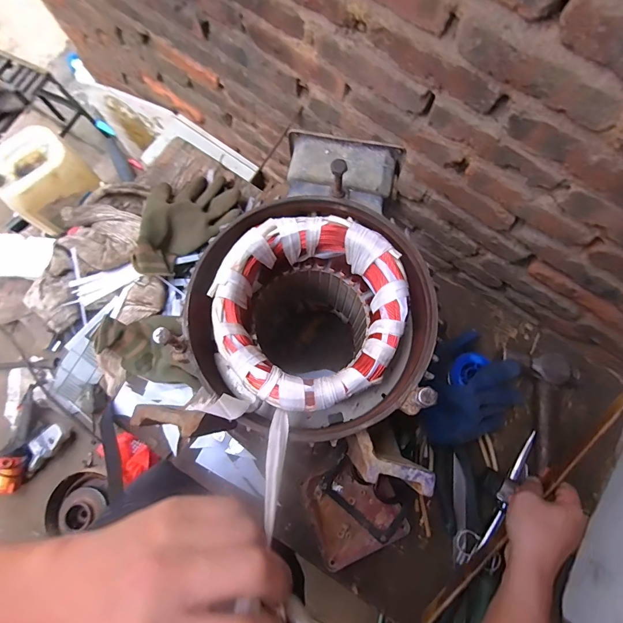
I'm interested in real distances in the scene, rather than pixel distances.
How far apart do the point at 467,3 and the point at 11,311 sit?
1.69 metres

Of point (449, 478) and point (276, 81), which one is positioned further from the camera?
point (276, 81)

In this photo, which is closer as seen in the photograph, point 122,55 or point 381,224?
point 381,224

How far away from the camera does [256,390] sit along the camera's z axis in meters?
0.30

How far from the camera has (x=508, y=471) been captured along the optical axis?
521mm

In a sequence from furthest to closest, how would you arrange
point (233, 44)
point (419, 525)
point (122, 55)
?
point (122, 55) → point (233, 44) → point (419, 525)

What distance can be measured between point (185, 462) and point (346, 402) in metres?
0.31

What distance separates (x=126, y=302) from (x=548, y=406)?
65.5 centimetres

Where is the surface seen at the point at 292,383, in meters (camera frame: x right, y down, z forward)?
(-0.016, 0.059, 0.303)

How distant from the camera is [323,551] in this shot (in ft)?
1.62

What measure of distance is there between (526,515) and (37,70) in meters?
1.97

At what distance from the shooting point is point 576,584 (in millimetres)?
545

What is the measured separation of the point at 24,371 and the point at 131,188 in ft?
3.72

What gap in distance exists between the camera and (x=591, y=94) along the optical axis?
1.439 ft

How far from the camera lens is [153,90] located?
113.4 centimetres

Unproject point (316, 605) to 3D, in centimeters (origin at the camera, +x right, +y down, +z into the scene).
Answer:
(1.5, 92.9, 115.6)

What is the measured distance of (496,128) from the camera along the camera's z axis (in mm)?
550

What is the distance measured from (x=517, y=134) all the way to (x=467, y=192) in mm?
156

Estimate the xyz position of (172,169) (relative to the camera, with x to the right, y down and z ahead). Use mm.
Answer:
(-251, -256, 659)

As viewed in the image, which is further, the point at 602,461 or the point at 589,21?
the point at 602,461

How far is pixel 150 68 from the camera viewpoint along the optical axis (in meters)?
1.02

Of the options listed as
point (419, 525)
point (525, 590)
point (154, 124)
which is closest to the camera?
point (525, 590)

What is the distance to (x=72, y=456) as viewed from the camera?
1284 millimetres
